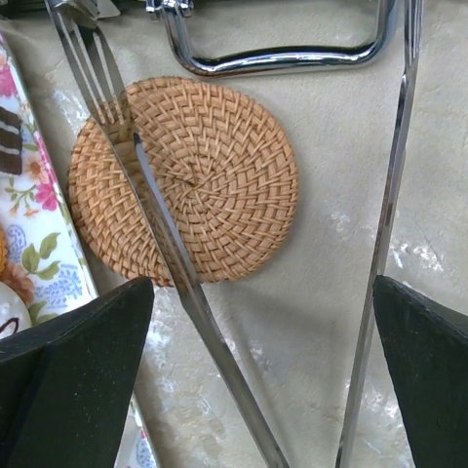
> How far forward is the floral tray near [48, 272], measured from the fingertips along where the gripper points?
Along the gripper's pointing direction, the floral tray lies ahead of the fingertips by 0.035 m.
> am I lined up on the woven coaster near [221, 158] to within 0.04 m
yes
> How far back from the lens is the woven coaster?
The woven coaster has a depth from the camera of 0.184 m.
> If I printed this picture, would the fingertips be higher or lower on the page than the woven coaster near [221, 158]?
The fingertips are lower in the picture.
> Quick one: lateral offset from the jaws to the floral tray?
To line the gripper up with the floral tray, it needs to move 0.115 m left.
